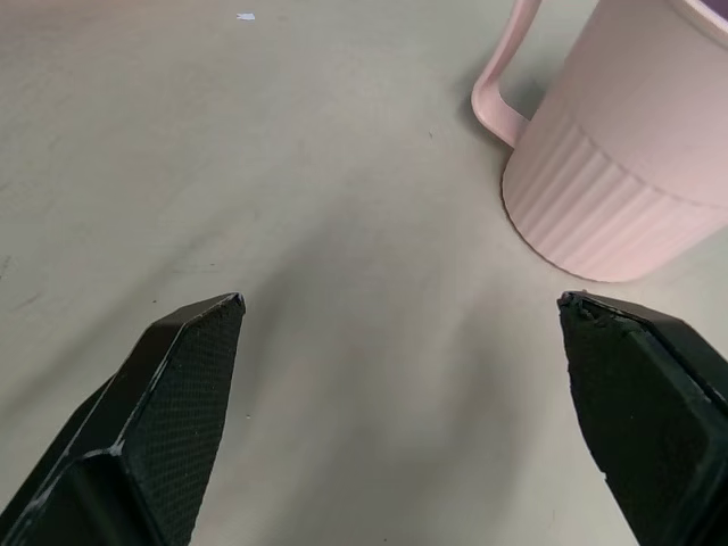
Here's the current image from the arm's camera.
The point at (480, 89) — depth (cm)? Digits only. 18.8
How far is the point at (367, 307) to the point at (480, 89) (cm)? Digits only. 10.9
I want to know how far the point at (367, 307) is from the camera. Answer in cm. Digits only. 14.8
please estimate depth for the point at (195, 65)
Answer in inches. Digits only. 7.6
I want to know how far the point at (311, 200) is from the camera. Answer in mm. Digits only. 167
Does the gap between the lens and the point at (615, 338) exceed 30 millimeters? Yes.
